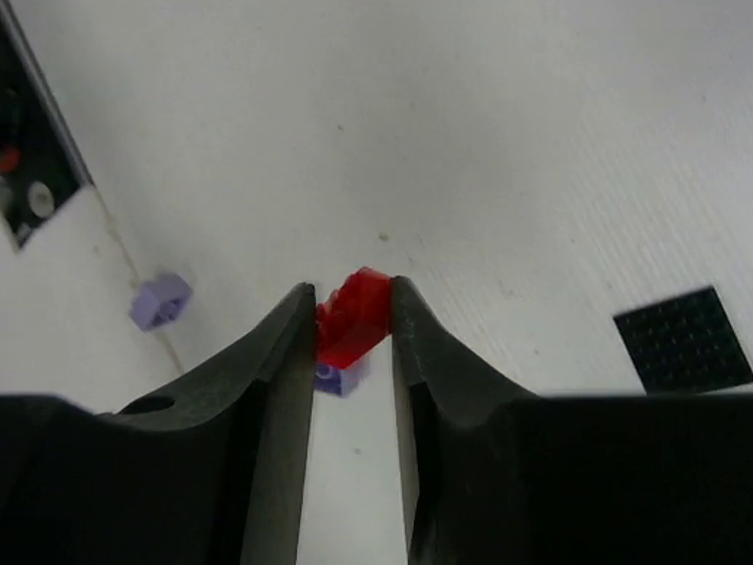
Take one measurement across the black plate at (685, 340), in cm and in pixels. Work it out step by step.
True span: about 4.7 cm
Edge pixels: (637, 370), (731, 328)
Apparent span = sqrt((731 - 637)^2 + (370 - 328)^2) = 103 px
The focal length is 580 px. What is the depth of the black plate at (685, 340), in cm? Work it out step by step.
Depth = focal length * true span / apparent span = 580 * 4.7 / 103 = 26.5 cm
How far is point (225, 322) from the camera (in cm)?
41.0
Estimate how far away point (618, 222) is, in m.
0.281
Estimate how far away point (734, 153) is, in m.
0.255
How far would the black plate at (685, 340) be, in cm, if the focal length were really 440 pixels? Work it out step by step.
Depth = focal length * true span / apparent span = 440 * 4.7 / 103 = 20.1 cm
